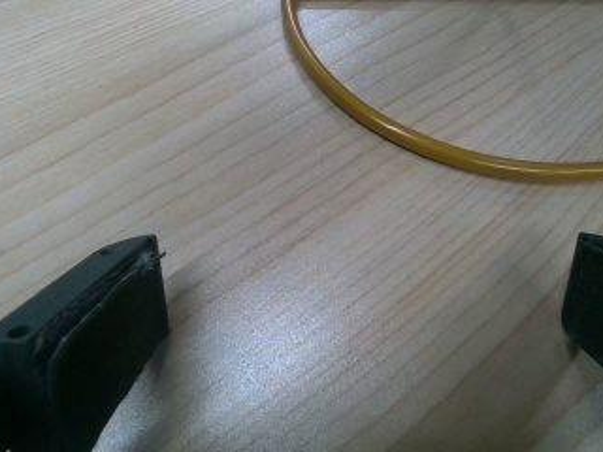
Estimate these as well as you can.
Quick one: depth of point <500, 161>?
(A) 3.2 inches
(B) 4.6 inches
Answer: (B) 4.6 inches
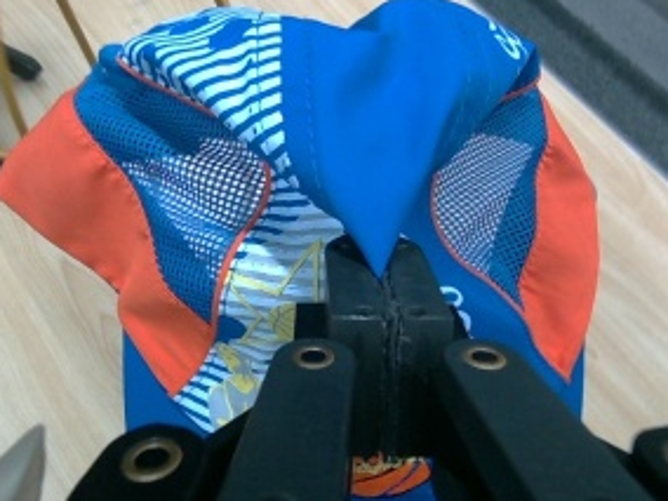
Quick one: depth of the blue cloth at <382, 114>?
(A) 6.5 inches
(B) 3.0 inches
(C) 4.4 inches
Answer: (C) 4.4 inches
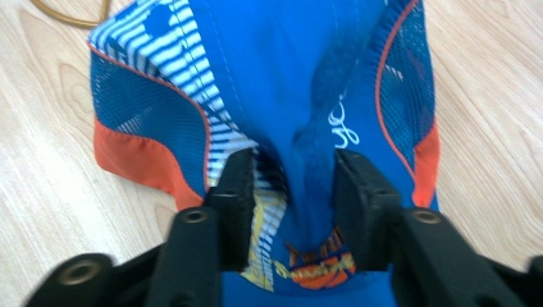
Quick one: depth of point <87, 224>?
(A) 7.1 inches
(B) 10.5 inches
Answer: (A) 7.1 inches
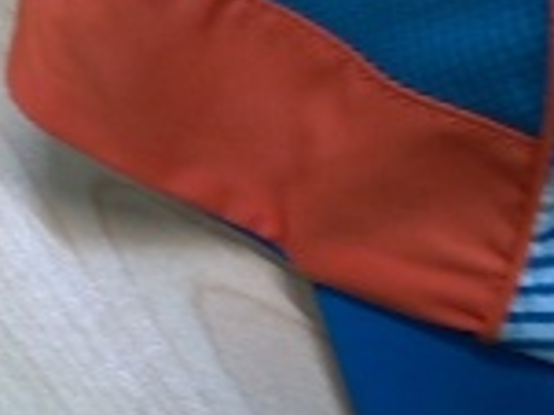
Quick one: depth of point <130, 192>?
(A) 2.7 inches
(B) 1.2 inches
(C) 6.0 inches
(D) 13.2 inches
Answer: (C) 6.0 inches
